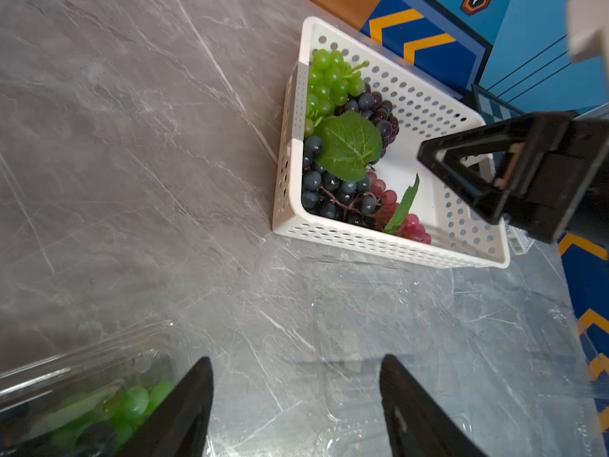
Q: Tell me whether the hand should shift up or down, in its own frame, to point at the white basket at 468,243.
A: Down
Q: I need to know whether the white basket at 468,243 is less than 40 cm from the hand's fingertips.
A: Yes
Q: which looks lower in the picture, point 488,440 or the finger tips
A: Point 488,440
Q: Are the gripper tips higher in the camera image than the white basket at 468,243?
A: No
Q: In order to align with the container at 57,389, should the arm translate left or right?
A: Left
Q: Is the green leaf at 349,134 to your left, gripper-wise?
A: No
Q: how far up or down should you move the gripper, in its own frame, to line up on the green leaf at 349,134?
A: 0.047 m up
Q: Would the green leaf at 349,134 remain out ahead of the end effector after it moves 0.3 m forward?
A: No
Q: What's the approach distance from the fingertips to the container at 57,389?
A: 0.048 m
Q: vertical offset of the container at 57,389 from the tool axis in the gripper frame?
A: 0.087 m down
